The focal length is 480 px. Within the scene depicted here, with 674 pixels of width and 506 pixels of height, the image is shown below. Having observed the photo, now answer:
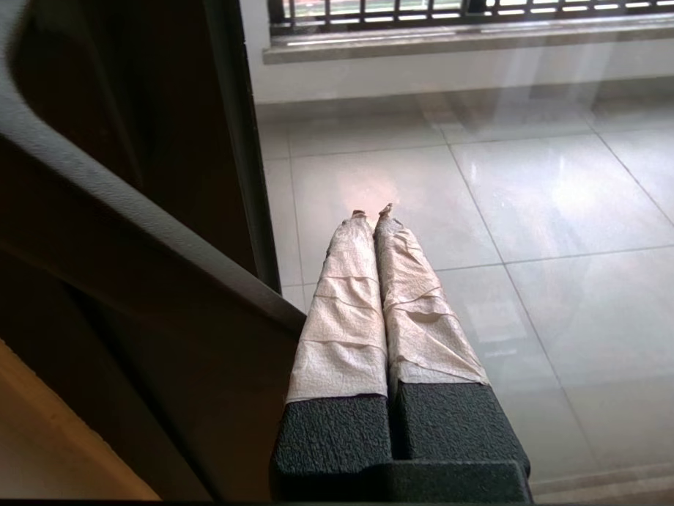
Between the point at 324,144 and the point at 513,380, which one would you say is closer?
the point at 513,380

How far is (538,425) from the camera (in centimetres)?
113.4

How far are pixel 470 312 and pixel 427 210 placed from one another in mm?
397

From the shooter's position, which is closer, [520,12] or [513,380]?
[513,380]

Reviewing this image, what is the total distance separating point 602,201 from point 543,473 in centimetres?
95.6

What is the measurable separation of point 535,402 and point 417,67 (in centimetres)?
123.8

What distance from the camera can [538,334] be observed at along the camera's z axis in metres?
1.287

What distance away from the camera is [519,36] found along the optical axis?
1.767 metres

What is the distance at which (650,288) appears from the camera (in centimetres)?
139.0

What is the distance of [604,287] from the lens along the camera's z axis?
1390 millimetres

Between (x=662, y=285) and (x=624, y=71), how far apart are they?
982 millimetres

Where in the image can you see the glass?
(554,207)

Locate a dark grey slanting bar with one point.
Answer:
(78, 185)

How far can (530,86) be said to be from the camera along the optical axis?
1888mm

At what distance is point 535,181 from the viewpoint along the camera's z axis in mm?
1664

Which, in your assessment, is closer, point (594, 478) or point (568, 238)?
point (594, 478)

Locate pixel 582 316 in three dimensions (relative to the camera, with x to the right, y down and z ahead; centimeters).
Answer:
(68.2, 17.7, 132.7)

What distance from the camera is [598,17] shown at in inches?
71.94

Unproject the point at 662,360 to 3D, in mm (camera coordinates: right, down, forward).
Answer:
(858, 284, 1253)
